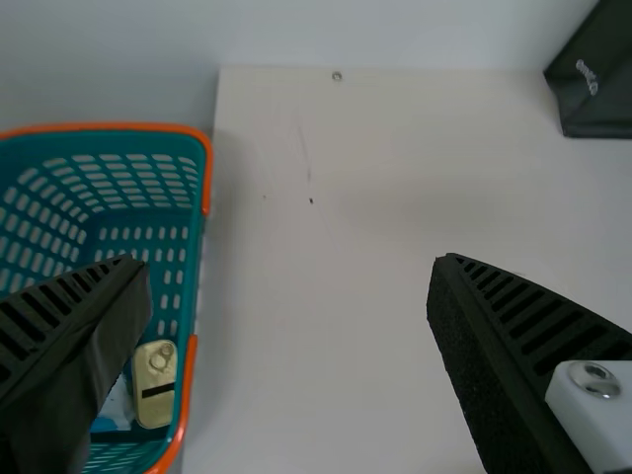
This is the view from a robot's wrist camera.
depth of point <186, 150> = 47.3 cm
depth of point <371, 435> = 37.7 cm
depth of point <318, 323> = 41.8 cm
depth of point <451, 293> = 9.6 cm
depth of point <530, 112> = 55.0 cm
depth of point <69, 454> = 7.5 cm
